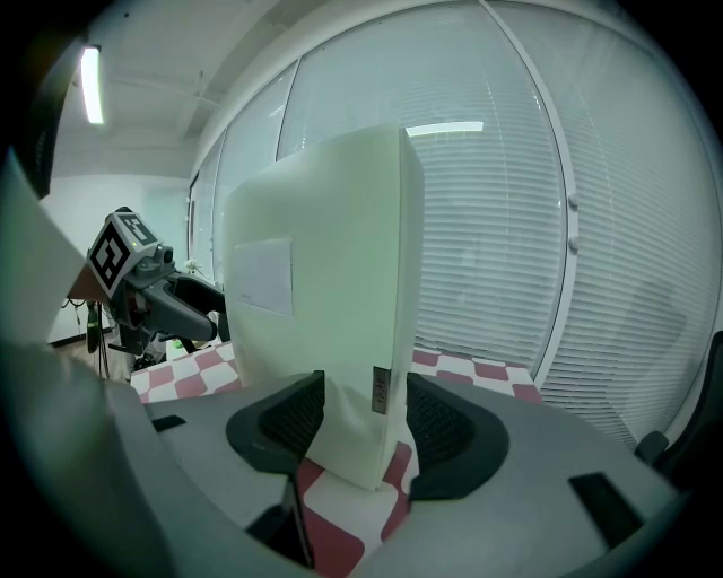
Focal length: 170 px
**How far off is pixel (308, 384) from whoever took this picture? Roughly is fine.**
9 centimeters

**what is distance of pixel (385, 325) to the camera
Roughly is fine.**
10 centimeters

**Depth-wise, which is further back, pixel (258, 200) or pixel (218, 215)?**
pixel (218, 215)

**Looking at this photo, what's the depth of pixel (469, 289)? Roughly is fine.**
42 centimeters

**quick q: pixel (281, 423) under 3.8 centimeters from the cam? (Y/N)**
N

